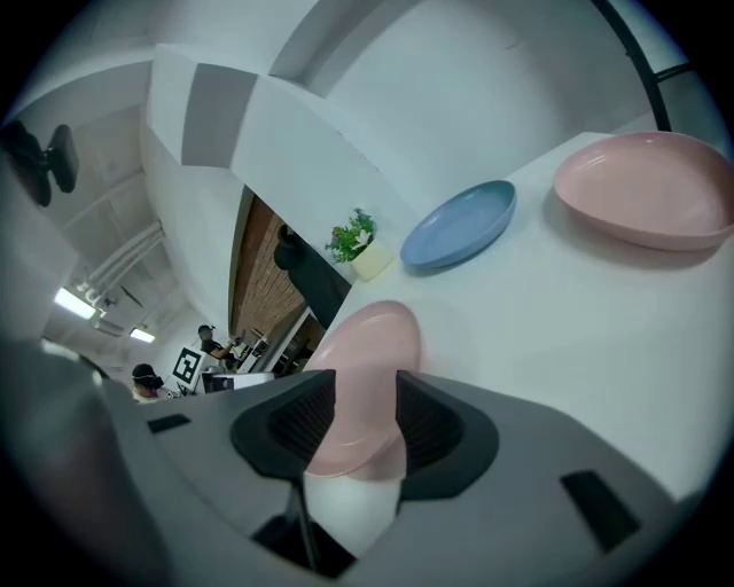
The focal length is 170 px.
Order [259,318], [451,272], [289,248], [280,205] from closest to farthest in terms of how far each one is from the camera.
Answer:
[451,272] → [280,205] → [289,248] → [259,318]

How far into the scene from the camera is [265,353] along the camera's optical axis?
113.1 centimetres

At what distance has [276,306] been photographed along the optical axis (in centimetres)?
172.3

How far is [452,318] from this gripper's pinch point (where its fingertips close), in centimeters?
14.4

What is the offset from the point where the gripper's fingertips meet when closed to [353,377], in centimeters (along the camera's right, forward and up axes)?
(-1.1, 13.7, -8.1)

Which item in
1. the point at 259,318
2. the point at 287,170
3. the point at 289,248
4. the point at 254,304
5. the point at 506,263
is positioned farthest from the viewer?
the point at 259,318

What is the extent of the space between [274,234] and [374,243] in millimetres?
848

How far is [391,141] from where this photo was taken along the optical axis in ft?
1.185

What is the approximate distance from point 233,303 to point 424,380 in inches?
115.25

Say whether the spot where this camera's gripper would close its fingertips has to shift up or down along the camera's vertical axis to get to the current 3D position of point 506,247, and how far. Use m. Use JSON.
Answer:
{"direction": "up", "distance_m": 0.109}

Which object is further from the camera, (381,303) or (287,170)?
(287,170)

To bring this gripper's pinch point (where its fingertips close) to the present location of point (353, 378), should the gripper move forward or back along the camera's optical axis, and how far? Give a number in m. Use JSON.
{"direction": "forward", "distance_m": 0.135}

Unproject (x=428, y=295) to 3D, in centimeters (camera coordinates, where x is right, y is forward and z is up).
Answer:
(9.7, 26.2, -1.1)

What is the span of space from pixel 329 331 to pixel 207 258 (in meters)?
1.725

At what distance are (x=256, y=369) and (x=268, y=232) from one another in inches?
36.62

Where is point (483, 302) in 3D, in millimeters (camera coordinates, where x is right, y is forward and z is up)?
(133, 176, -16)

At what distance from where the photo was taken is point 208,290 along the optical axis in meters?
1.977

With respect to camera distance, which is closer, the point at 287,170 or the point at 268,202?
the point at 287,170

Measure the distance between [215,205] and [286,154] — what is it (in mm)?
765

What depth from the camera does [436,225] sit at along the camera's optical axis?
1.291ft

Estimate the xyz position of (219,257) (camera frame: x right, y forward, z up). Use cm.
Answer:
(-123.5, 120.9, 25.9)

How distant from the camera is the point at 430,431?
0.062m

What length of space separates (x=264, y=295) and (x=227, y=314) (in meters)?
1.441

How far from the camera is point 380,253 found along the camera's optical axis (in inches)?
18.78

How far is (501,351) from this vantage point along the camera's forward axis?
0.126 meters

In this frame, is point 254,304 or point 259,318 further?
point 259,318

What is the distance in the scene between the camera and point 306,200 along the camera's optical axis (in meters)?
0.553
